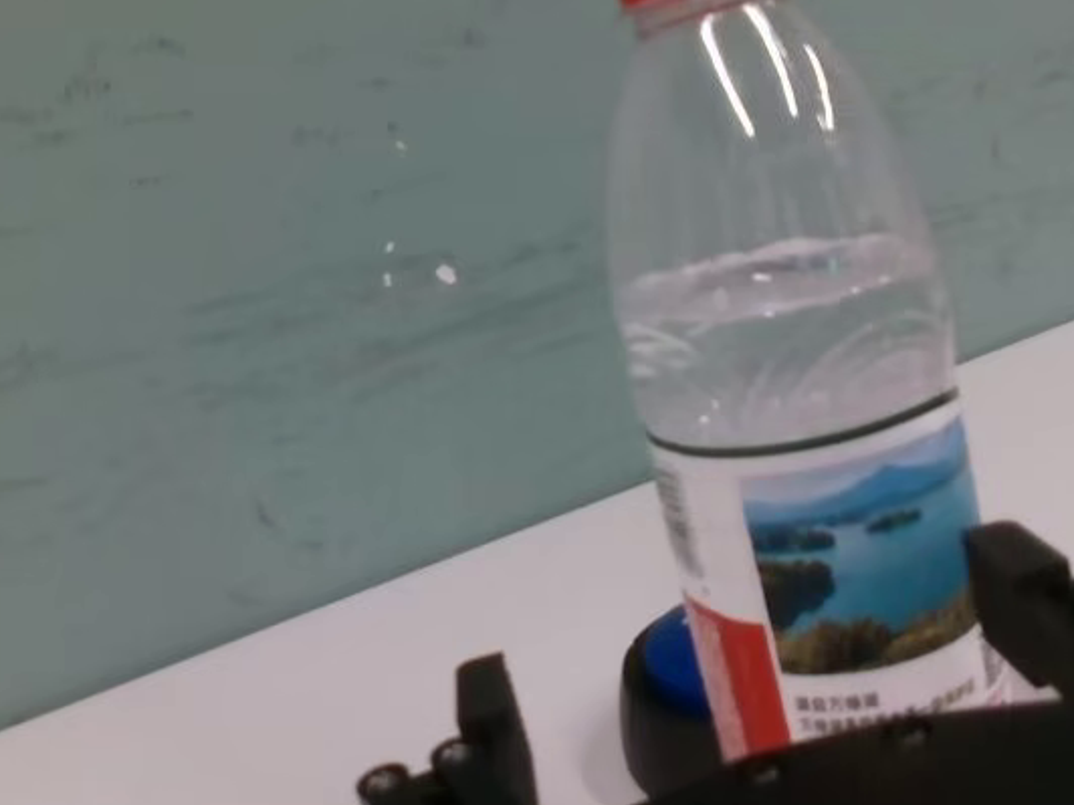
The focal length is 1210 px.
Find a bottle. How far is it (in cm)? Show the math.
Position in the image: (782, 303)
Edges: (624, 340), (938, 272)
Span in the image = √((938 − 624)² + (340 − 272)²) = 321 px
Real span ≈ 5.7 cm
Distance from the camera = focal length × real span / span in the image = 1210 × 5.7 / 321 = 21.5 cm
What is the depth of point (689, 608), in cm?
25.0
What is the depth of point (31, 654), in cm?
49.0
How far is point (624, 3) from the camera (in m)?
0.224
